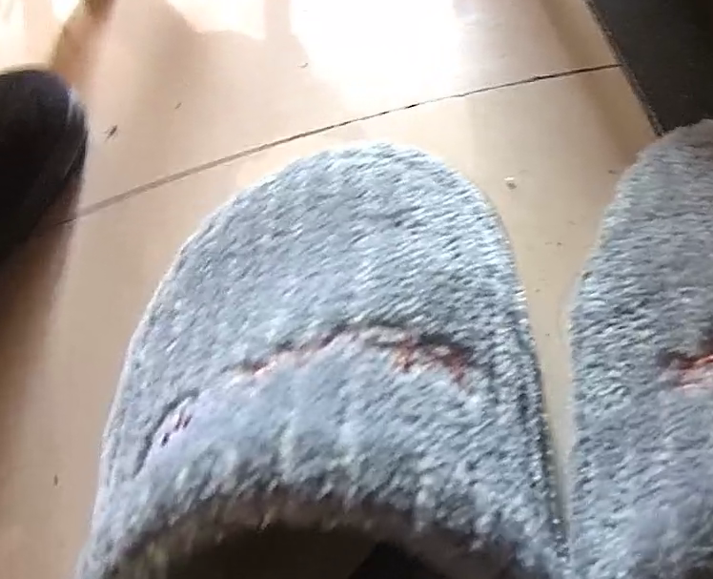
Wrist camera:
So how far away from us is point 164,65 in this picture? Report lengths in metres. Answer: 0.303 m
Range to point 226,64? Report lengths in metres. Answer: 0.288 m
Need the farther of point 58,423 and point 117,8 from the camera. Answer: point 117,8
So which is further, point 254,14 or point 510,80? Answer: point 254,14
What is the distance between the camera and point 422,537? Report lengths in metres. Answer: 0.086 m
